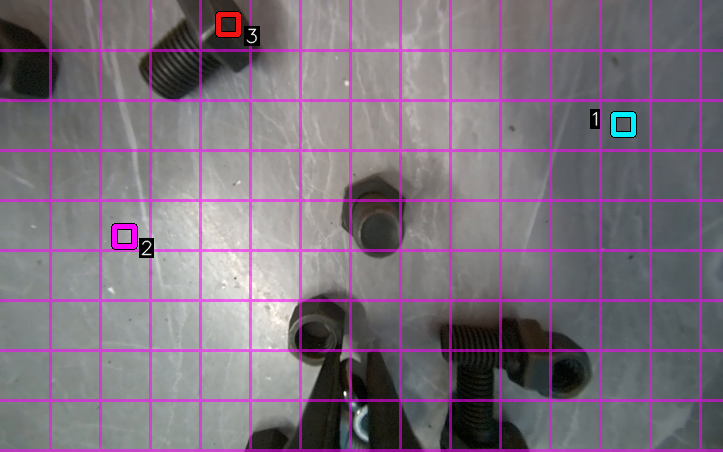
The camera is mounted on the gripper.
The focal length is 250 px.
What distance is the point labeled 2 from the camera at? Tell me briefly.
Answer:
Close to 10.0 cm.
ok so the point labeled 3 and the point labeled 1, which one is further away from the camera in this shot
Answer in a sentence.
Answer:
The point labeled 1 is deeper.
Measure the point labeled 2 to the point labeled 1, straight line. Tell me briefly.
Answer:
Just about 19.1 cm.
